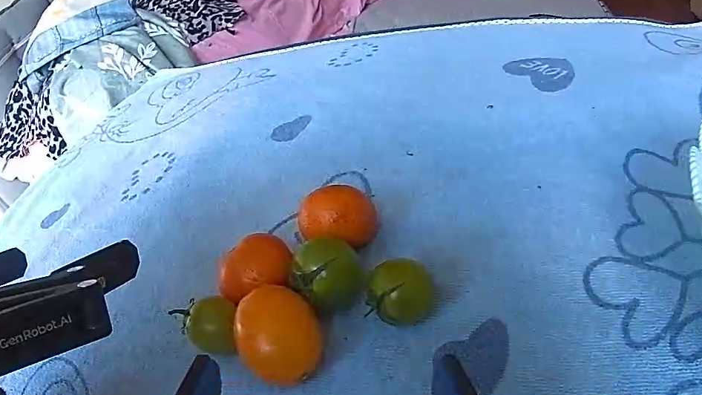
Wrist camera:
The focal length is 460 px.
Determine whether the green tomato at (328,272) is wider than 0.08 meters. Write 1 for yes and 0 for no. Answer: 0
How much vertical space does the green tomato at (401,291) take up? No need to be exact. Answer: It stands 0.02 meters high.
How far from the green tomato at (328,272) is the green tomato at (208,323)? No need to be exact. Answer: The distance is about 0.06 meters.
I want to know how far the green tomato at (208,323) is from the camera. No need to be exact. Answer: Looks like 0.20 meters.
